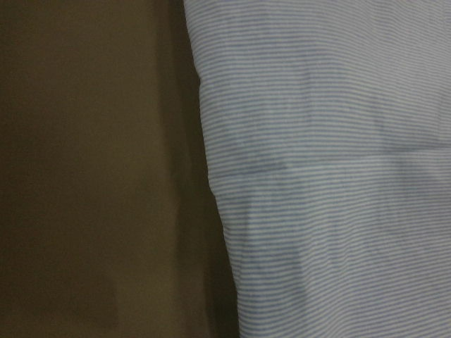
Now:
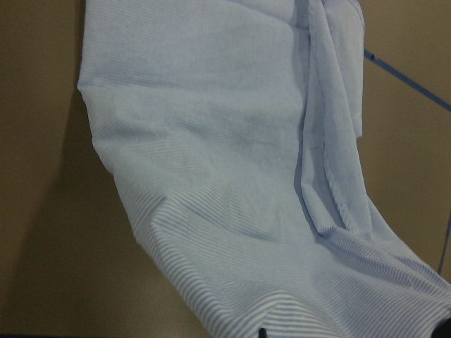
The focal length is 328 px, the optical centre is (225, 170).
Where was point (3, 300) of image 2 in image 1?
out of view
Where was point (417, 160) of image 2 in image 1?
out of view
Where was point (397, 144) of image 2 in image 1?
out of view
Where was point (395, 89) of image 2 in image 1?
out of view
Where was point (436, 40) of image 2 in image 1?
out of view
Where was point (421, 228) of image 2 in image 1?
out of view
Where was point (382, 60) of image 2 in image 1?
out of view
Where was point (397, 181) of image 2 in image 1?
out of view
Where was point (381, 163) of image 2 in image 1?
out of view
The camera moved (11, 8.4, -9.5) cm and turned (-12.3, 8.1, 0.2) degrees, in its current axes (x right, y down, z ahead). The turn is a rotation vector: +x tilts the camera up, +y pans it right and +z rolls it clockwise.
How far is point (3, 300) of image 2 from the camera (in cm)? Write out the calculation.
Match in image 1: out of view, so can't triangulate
Depth by eye ≈ 27.1 cm
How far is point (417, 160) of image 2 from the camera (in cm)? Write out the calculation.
Match in image 1: out of view, so can't triangulate
Depth by eye ≈ 50.5 cm
